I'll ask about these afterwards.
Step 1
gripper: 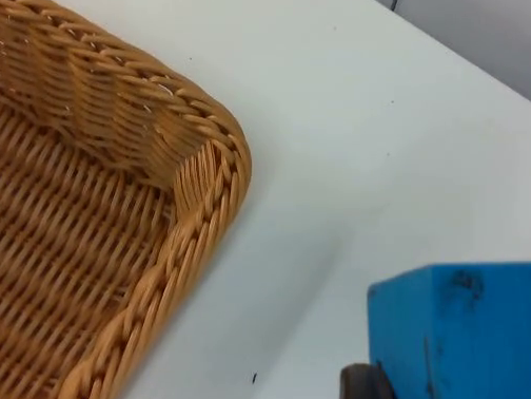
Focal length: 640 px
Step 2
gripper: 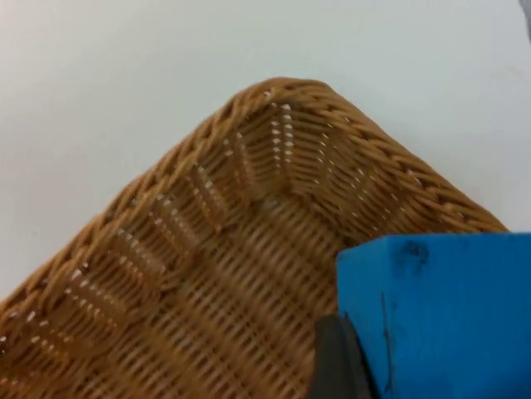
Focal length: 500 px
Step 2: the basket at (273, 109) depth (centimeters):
25.1
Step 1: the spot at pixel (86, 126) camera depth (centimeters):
31.1
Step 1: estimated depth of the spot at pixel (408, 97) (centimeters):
34.9
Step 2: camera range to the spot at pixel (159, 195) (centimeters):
23.5
